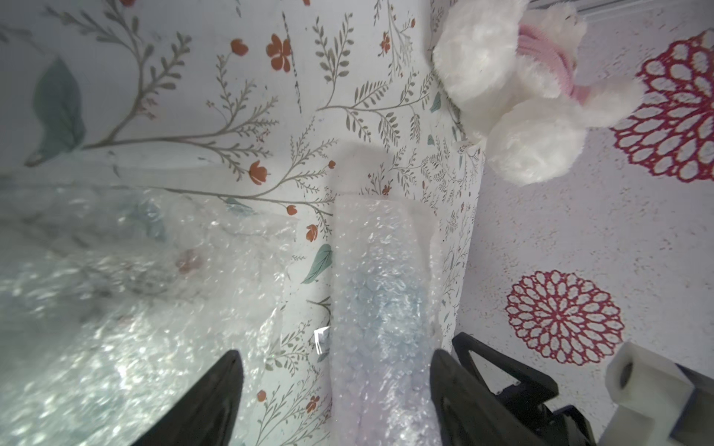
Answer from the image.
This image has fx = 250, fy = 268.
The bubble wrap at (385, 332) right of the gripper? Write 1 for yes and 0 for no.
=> 1
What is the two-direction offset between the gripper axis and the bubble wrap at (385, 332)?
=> right: 31 millimetres, then down: 54 millimetres
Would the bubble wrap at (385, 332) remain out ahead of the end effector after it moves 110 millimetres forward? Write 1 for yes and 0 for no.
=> 0
